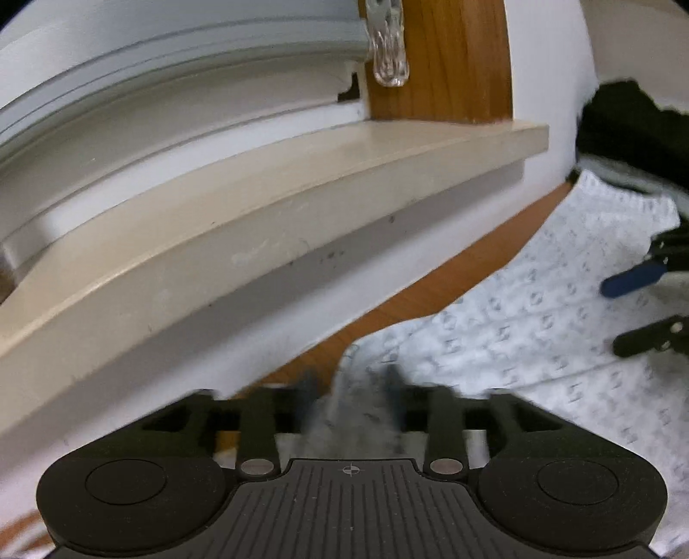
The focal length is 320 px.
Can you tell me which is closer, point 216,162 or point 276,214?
point 276,214

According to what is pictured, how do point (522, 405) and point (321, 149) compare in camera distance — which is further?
point (321, 149)

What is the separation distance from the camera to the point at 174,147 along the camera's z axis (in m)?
0.174

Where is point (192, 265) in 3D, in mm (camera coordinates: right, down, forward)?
(-50, -7, 91)

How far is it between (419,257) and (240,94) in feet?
0.585

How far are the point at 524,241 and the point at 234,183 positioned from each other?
26.4cm

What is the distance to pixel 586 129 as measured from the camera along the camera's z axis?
1.281 feet

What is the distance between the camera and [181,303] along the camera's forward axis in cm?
9.2

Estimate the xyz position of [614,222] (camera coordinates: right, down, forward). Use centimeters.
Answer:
(32.2, -8.0, 28.8)

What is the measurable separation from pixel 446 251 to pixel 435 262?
0.016 metres

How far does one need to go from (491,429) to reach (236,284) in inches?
3.60

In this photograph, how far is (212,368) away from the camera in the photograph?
0.505ft

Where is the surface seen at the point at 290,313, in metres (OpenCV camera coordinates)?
(-0.034, 0.014, 0.176)

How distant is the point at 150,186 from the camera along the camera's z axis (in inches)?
6.73

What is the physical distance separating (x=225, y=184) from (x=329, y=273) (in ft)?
0.254

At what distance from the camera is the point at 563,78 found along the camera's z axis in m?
0.311

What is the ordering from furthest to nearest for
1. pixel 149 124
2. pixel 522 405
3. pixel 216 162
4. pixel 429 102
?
pixel 429 102
pixel 216 162
pixel 149 124
pixel 522 405

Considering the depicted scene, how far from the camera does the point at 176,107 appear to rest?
6.33 inches

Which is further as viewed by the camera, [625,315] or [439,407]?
[625,315]

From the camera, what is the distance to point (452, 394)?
9.2 cm

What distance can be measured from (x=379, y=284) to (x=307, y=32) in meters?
0.187

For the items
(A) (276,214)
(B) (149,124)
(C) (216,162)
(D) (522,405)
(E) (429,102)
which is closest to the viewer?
(D) (522,405)

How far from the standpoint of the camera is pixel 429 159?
0.477 ft
